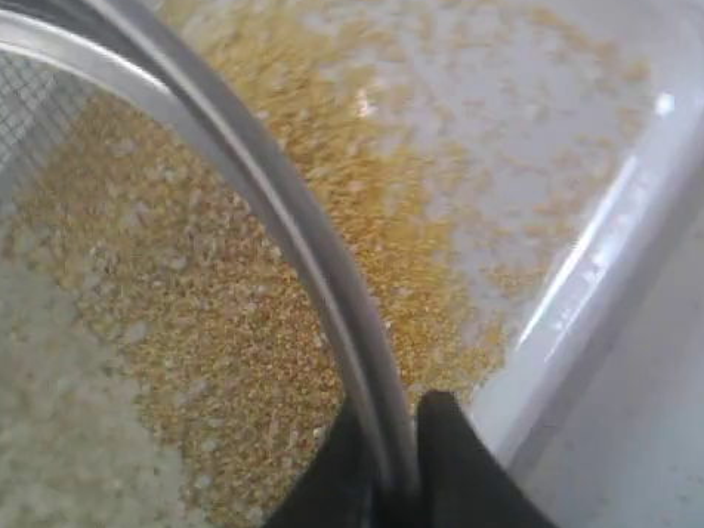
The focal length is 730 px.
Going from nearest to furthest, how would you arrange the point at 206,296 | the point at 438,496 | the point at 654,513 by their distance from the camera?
the point at 438,496
the point at 654,513
the point at 206,296

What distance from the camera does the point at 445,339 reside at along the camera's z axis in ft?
0.666

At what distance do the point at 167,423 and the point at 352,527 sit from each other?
0.151m

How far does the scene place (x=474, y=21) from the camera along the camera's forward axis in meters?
0.210

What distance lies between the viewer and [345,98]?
218 mm

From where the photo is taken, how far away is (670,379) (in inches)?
7.48

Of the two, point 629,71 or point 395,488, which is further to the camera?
point 629,71

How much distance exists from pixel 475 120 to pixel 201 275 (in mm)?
94

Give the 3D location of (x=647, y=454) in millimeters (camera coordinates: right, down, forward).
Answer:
(78, 50, 191)

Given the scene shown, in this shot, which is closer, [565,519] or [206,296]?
[565,519]

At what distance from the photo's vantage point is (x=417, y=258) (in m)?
0.207

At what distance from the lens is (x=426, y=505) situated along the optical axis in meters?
0.085

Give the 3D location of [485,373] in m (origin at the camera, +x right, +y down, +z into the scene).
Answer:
(0.037, 0.030, 0.200)

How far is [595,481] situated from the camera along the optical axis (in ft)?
0.637

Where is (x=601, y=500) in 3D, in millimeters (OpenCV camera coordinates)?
(67, 63, 193)

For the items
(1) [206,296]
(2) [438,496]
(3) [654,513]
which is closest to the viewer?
(2) [438,496]

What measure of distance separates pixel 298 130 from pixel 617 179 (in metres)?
0.094

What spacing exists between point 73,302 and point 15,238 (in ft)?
0.096

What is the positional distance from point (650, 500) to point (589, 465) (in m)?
0.017

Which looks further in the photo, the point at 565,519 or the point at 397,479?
the point at 565,519

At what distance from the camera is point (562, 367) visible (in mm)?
196

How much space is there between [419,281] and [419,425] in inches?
4.19

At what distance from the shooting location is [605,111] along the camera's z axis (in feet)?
0.647
